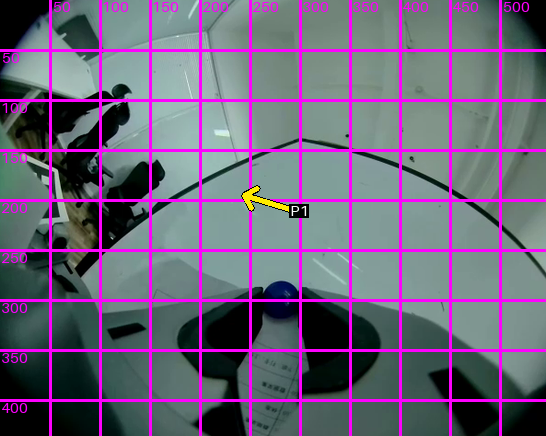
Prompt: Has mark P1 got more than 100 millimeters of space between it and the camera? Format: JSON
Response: {"result": true}

